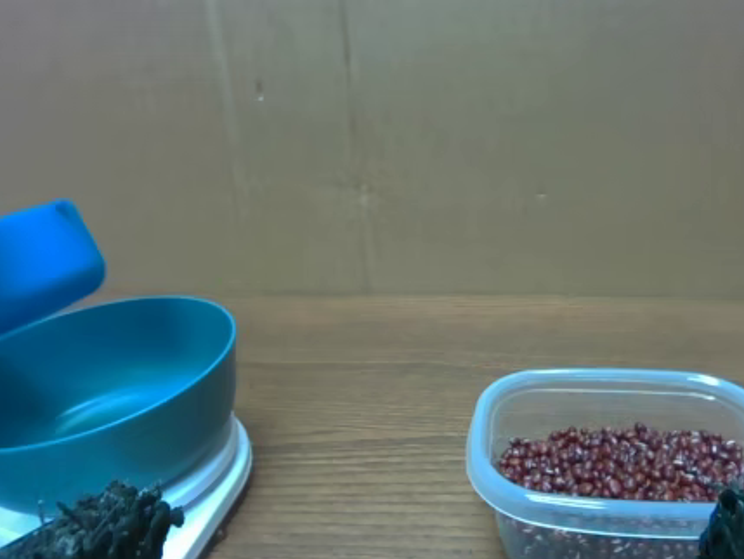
The scale near (207, 492) appears at a camera distance of 0.33 m.
In this image, the bowl near (84, 405) sits on the gripper's left.
The lateral shift required before the jaws line up with the scale near (207, 492) is 0.14 m left.
To be level with the bowl near (84, 405), the gripper must still advance 0.25 m.
